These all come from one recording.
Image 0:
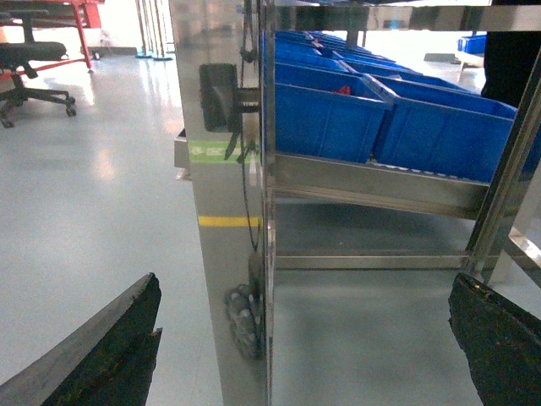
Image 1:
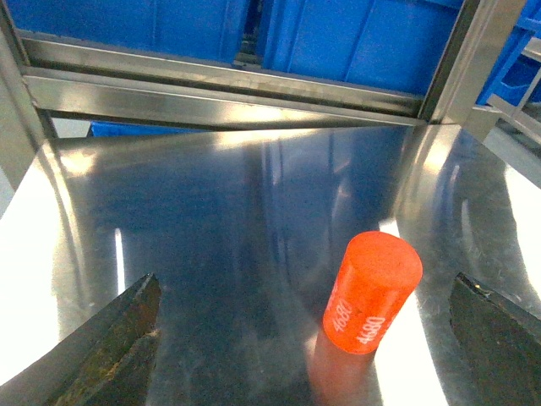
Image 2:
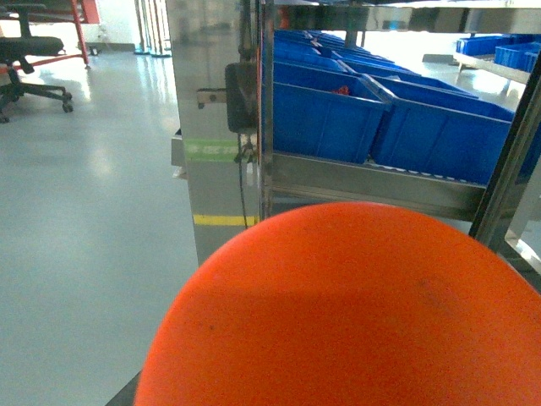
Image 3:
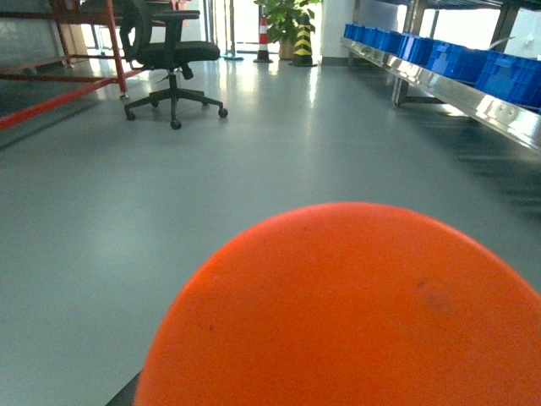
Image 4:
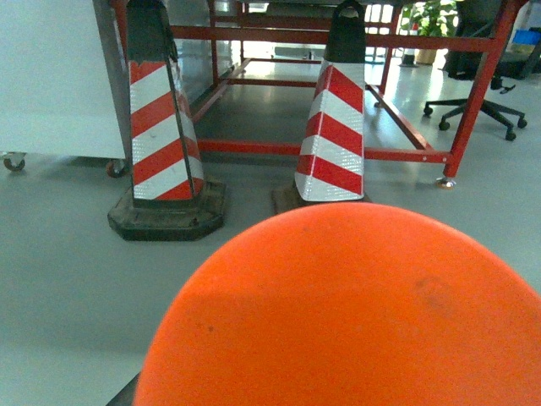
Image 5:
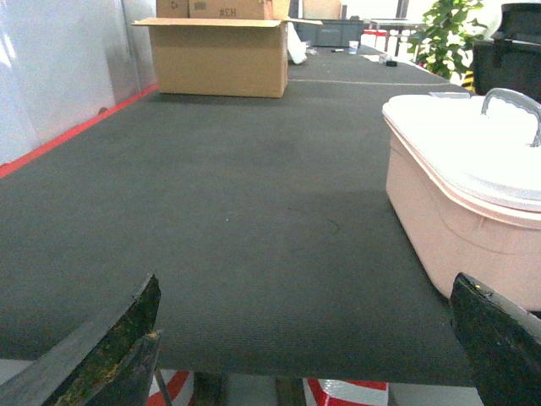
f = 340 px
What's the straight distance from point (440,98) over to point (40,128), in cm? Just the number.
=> 86.6
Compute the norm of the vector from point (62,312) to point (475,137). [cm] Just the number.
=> 50.0
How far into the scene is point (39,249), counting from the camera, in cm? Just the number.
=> 46.3
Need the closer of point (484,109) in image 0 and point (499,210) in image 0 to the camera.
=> point (499,210) in image 0
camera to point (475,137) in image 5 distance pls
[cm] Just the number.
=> 37.7
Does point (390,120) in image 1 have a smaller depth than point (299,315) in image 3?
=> no
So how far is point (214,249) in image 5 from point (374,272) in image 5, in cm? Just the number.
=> 21.3
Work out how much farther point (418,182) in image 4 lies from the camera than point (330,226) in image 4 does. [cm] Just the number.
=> 139.1
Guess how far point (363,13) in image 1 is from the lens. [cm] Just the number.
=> 52.1
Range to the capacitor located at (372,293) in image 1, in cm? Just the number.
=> 20.3
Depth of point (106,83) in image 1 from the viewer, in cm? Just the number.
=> 44.3
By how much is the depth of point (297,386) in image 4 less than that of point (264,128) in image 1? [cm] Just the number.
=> 45.9
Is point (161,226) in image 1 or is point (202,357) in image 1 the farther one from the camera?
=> point (161,226) in image 1
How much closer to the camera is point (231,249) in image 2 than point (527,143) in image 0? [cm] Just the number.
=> 63.7
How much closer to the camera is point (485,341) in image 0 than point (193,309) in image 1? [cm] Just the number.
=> 18.6
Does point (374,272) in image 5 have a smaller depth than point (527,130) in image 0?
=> yes
